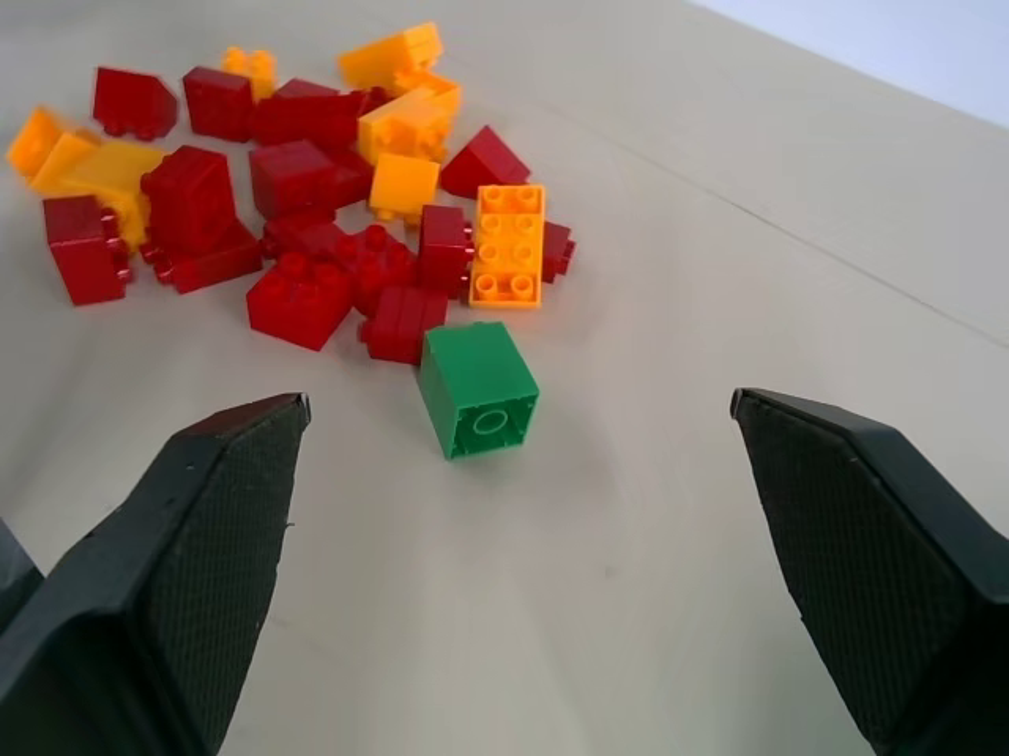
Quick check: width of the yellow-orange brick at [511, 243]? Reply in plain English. Just about 3 cm.
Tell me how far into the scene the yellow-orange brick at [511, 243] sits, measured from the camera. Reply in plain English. 29 cm, roughly.
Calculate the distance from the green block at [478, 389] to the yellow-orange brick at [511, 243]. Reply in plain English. roughly 10 cm
